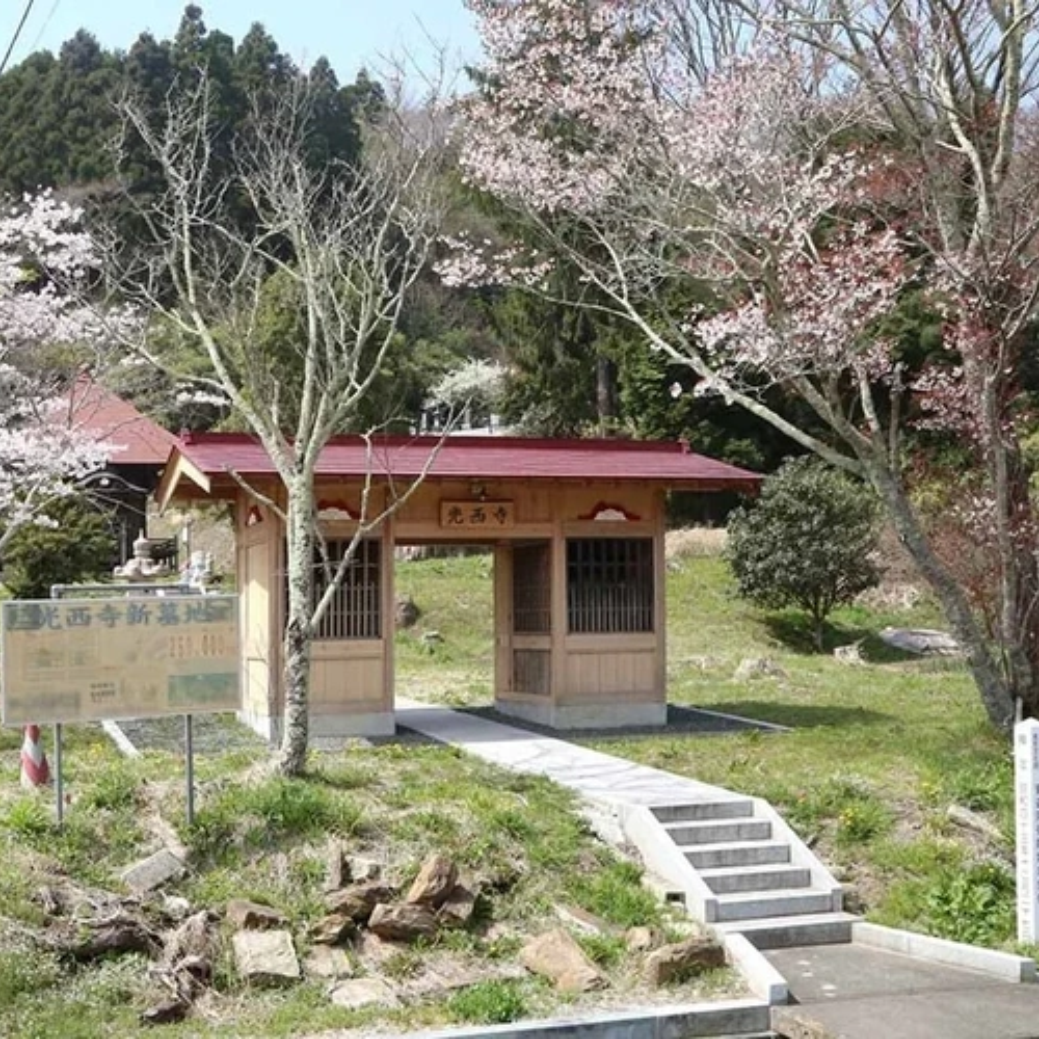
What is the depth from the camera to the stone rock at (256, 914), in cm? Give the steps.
Opposite edges: (224, 919), (289, 919)
Physical size across the view ≈ 38.4 cm
Apparent size = 289 - 224 = 65 px
Focal length ≈ 1310 px
Depth = focal length · physical size / apparent size = 1310 · 38.4 / 65 = 773.9 cm
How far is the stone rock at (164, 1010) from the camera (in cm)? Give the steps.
Opposite edges: (140, 1017), (189, 1006)
Physical size across the view ≈ 26.6 cm
Apparent size = √((189 - 140)² + (1017 - 1006)²) = 50 px
Depth = focal length · physical size / apparent size = 1310 · 26.6 / 50 = 696.9 cm
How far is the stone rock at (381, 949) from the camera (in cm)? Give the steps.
Opposite edges: (359, 936), (405, 953)
Physical size across the view ≈ 28.9 cm
Apparent size = √((405 - 359)² + (953 - 936)²) = 49 px
Depth = focal length · physical size / apparent size = 1310 · 28.9 / 49 = 772.6 cm
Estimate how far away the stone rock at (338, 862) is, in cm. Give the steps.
Opposite edges: (336, 839), (335, 891)
Physical size across the view ≈ 33.0 cm
Apparent size = √((336 - 335)² + (891 - 839)²) = 52 px
Depth = focal length · physical size / apparent size = 1310 · 33.0 / 52 = 831.3 cm
